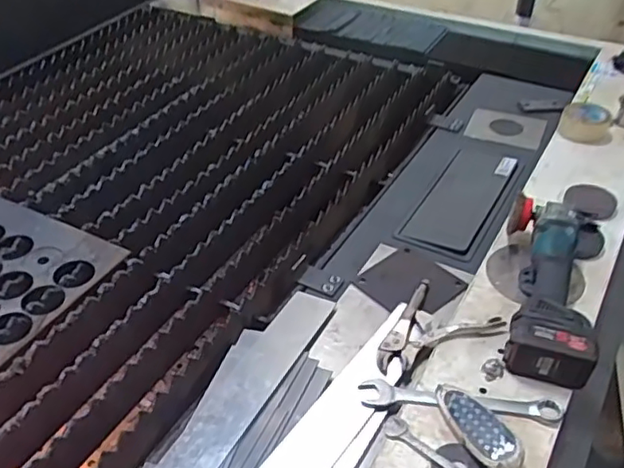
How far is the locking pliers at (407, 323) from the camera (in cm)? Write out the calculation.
Edges: (378, 369), (505, 320)
Actual size across the view ≈ 22.9 cm
Apparent size = √((505 - 378)² + (369 - 320)²) = 136 px
Focal length ≈ 610 px
Distance = focal length · actual size / apparent size = 610 · 22.9 / 136 = 102.7 cm
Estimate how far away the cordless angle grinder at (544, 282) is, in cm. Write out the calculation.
Edges: (558, 202), (547, 382)
Actual size across the view ≈ 30.0 cm
Apparent size = √((558 - 547)² + (382 - 202)²) = 180 px
Distance = focal length · actual size / apparent size = 610 · 30.0 / 180 = 101.7 cm
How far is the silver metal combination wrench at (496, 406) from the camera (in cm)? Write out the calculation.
Edges: (359, 389), (559, 406)
Actual size across the view ≈ 29.8 cm
Apparent size = √((559 - 359)² + (406 - 389)²) = 201 px
Distance = focal length · actual size / apparent size = 610 · 29.8 / 201 = 90.4 cm
